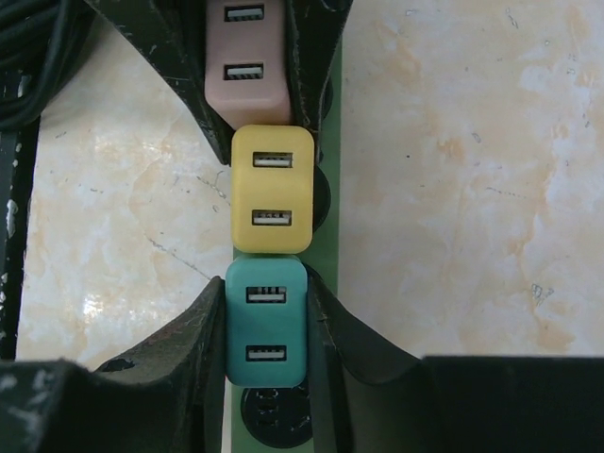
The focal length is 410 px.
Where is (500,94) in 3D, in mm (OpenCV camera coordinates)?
(101, -67, 212)

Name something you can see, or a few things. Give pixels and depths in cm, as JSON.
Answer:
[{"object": "empty socket", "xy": [279, 415], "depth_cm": 14.9}, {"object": "teal plug", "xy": [265, 321], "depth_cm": 12.3}]

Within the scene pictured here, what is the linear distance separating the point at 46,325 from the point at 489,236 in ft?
0.763

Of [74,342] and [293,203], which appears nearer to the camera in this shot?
[293,203]

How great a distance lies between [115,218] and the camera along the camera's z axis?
0.202 m

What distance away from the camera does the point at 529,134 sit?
0.214 meters

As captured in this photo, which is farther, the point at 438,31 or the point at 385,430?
the point at 438,31

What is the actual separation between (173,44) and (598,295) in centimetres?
23.7

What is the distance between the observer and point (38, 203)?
0.199m

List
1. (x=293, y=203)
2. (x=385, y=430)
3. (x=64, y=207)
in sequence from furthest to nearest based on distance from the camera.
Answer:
(x=64, y=207)
(x=293, y=203)
(x=385, y=430)

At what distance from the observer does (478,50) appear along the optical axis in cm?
21.0

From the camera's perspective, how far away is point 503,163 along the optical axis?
21.3 cm

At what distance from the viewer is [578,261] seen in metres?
0.218

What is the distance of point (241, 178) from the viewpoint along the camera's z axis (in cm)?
12.5

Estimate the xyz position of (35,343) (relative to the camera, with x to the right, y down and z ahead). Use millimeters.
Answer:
(-137, 60, 202)

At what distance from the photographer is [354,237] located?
8.27 inches

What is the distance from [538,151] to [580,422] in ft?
0.704

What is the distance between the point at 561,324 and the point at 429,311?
0.232 ft
